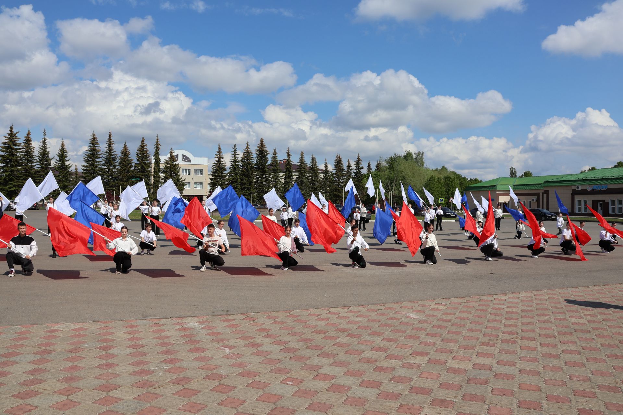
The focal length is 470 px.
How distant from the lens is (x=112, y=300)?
9570 mm

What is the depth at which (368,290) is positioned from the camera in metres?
11.2

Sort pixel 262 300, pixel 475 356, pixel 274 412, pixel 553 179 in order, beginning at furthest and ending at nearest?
pixel 553 179, pixel 262 300, pixel 475 356, pixel 274 412

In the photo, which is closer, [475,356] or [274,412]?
[274,412]

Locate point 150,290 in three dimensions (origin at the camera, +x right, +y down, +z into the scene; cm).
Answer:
(-366, 189, 1066)

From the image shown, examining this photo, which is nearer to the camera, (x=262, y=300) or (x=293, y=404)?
(x=293, y=404)

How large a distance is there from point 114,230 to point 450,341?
10.2m

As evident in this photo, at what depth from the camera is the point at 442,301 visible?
10164mm

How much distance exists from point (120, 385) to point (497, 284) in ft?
31.9

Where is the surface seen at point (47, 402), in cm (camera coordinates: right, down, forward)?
(-278, 206, 494)

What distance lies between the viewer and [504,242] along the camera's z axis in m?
23.6

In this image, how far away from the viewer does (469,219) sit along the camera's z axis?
18531mm

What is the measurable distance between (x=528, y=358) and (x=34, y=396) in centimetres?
620

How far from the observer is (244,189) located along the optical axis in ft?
236

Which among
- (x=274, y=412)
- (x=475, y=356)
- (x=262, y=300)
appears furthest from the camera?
(x=262, y=300)

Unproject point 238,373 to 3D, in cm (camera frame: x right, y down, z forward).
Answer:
(-91, 208, 586)

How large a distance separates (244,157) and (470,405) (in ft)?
228

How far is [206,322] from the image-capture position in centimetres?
818

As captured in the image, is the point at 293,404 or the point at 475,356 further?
the point at 475,356

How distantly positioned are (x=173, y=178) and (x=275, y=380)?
70.8 meters

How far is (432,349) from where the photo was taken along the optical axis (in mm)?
6910

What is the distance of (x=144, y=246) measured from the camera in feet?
55.9

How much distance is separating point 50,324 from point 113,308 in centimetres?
127
